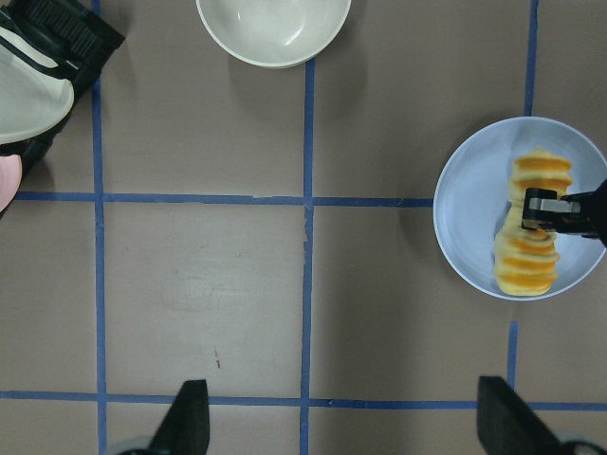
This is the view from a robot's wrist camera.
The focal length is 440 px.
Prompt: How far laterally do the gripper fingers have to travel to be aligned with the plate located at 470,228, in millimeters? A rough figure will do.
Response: 172 to the right

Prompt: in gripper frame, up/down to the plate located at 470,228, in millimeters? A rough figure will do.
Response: 19 up

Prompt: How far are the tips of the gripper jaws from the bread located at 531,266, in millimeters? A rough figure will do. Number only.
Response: 378

